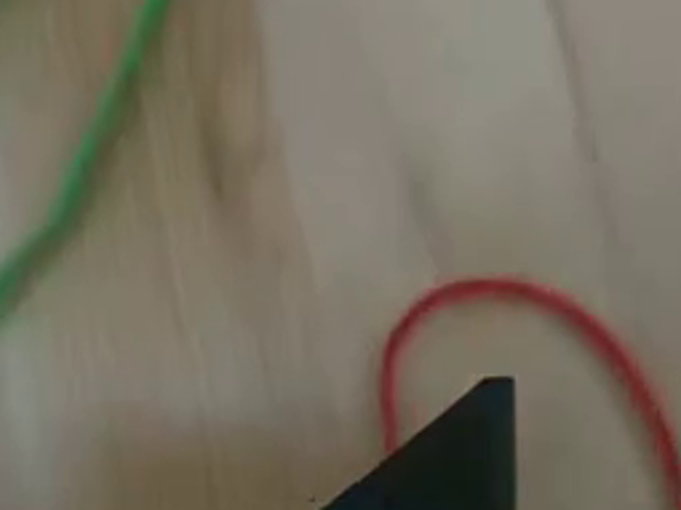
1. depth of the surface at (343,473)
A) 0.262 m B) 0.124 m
B
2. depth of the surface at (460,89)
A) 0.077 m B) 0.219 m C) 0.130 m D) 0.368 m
C
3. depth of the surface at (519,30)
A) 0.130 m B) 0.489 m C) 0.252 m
A
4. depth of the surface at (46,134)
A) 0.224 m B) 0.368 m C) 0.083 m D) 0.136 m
D
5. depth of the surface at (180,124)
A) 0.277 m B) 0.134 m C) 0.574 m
B
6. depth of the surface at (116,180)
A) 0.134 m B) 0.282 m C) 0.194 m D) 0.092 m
A
